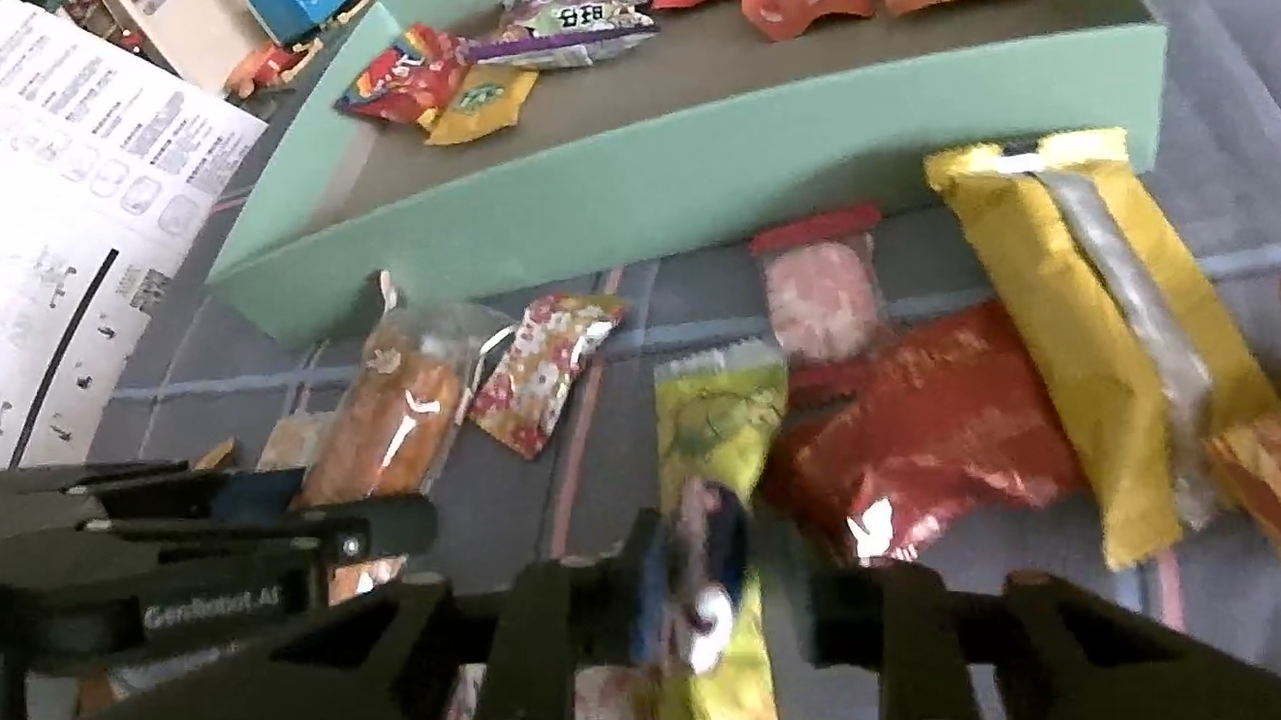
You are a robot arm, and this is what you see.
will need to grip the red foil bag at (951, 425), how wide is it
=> Best guess: 0.04 metres.
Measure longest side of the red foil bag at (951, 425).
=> Estimated 0.07 metres.
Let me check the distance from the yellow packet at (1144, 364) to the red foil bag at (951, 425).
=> Straight line: 0.05 metres.
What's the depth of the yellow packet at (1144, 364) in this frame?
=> I'd estimate 0.14 metres.
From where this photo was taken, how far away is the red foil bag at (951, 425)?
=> Close to 0.16 metres.
